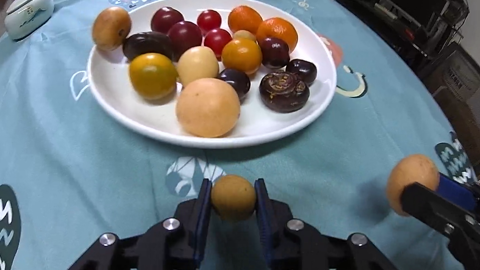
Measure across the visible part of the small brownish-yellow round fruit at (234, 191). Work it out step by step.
Actual size ~ 2.5 cm
Edges: (229, 220), (237, 175)
Size in pixels = sqrt((237 - 229)**2 + (220 - 175)**2) = 46 px
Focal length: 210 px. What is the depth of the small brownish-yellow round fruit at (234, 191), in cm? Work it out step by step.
Depth = focal length * actual size / size in pixels = 210 * 2.5 / 46 = 11.4 cm
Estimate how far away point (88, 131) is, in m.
0.158
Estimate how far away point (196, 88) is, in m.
0.141
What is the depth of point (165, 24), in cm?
20.9
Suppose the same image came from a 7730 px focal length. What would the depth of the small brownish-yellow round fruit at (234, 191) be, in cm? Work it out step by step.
Depth = focal length * actual size / size in pixels = 7730 * 2.5 / 46 = 420.1 cm
